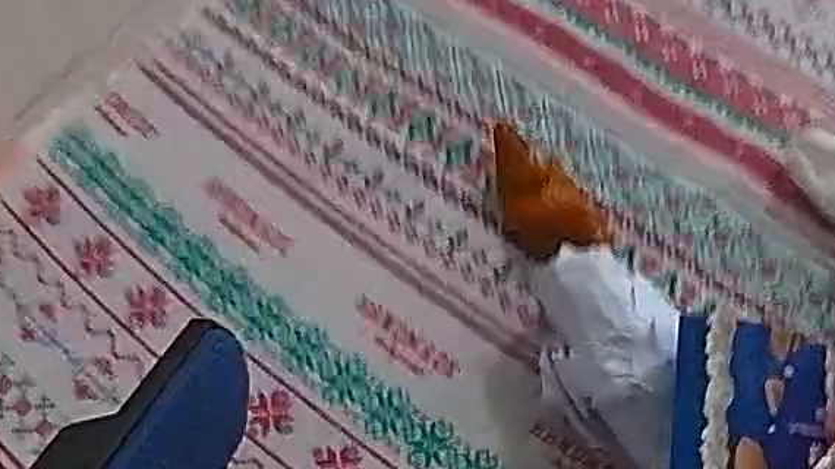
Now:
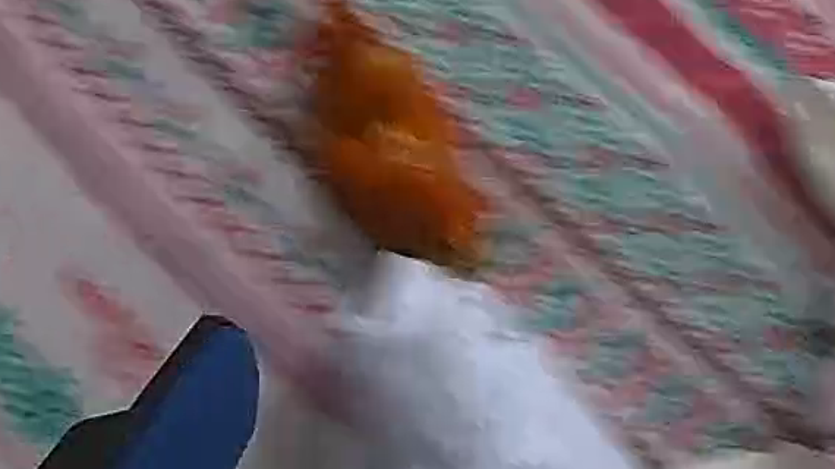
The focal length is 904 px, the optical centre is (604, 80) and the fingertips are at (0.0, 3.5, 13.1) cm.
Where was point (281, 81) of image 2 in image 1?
[472, 183]
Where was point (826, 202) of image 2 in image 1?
[823, 207]
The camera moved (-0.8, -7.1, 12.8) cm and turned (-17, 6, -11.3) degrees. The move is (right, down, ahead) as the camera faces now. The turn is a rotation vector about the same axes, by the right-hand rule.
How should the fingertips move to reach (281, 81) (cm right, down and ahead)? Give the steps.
Match in image 1: (472, 183)
Lens distortion: small
With the camera's turn undone = (472, 183) rotated by (17, -6, 11.3) degrees = (379, -126)
Disparity in y = -126 - 81 = -207 px
Pixels from centre = -126 - 80 = -206 px
Depth = (focal length * move down - pixels from centre * move ahead) / disparity = (904 * (-7.1) - (-206) * 12.8) / (-207) = (-6418.4 - (-2636.8)) / (-207) = -3781.6 / (-207) = 18.3 cm
Right of the camera: about -6.8 cm
Down from the camera: about 0.0 cm
From the fingertips = (right, down, depth) - fingertips = (-6.8, 0.0, 18.3) - (0.0, 3.5, 13.1) = (-6.8, -3.5, 5.2) cm
Between the fingers? no
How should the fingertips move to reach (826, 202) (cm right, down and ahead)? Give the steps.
Match in image 1: (823, 207)
Lens distortion: small
With the camera's turn undone = (823, 207) rotated by (17, -6, 11.3) degrees = (722, -31)
Disparity in y = -31 - 202 = -233 px
Pixels from centre = -31 - 80 = -111 px
Depth = (focal length * move down - pixels from centre * move ahead) / disparity = (904 * (-7.1) - (-111) * 12.8) / (-233) = (-6418.4 - (-1420.8)) / (-233) = -4997.6 / (-233) = 21.4 cm
Right of the camera: about 5.4 cm
Down from the camera: about 3.0 cm
From the fingertips = (right, down, depth) - fingertips = (5.4, 3.0, 21.4) - (0.0, 3.5, 13.1) = (5.4, -0.5, 8.3) cm
Between the fingers? no
